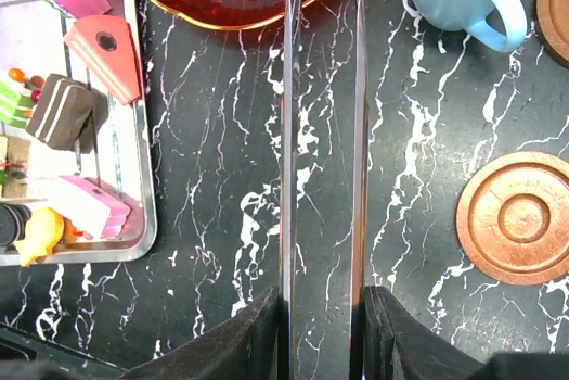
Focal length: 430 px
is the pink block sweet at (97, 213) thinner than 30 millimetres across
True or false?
false
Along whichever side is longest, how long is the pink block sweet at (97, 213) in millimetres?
74 millimetres
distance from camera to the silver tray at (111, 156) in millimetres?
420 millimetres
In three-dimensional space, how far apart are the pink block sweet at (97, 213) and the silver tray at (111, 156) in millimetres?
62 millimetres
